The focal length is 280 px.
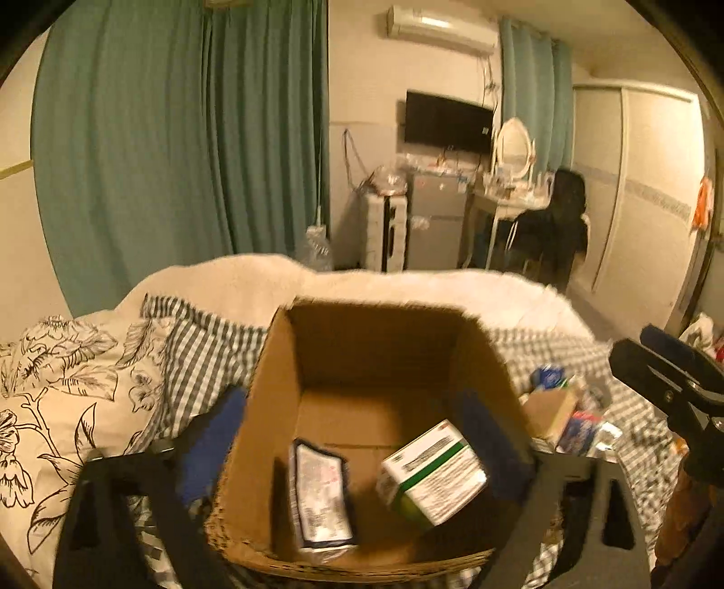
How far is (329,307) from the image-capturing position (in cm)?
32.4

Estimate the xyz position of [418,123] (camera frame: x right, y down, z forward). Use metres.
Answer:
(0.491, -1.358, 1.650)

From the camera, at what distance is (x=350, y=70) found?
146.6 cm

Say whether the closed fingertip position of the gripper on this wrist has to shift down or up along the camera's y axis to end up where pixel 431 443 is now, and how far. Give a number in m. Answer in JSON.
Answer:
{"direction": "down", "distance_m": 0.084}

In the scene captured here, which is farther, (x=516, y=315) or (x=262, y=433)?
(x=516, y=315)

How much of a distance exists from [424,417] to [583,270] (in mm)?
2598

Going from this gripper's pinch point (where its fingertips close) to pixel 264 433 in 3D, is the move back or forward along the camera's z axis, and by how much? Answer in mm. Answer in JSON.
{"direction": "forward", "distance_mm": 95}

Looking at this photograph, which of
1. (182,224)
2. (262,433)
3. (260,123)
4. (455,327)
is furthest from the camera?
(260,123)

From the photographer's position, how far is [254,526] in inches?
6.44

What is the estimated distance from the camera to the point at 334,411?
0.358 m

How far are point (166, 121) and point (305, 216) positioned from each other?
4.289 ft

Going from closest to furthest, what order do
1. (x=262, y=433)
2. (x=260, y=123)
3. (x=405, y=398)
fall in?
1. (x=262, y=433)
2. (x=405, y=398)
3. (x=260, y=123)

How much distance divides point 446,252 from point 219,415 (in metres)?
2.024

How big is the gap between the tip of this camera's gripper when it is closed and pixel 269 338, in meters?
0.160

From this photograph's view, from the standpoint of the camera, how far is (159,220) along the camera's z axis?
116.1 cm

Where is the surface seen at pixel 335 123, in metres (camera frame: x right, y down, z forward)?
(-0.116, -1.355, 1.696)

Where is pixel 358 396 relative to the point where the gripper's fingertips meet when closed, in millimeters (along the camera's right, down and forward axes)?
(11, 85, 247)

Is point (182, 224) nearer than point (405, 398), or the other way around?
point (405, 398)

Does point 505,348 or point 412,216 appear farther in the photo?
point 412,216

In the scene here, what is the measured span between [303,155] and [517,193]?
1661 millimetres

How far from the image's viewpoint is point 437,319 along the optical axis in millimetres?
317

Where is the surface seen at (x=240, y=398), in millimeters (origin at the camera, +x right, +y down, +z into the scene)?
(-48, 38, 110)

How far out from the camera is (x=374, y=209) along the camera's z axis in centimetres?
165.6

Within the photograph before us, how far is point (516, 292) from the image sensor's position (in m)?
0.592

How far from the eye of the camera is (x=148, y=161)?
0.965 metres

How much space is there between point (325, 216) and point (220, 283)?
5.586ft

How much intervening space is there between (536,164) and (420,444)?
2575mm
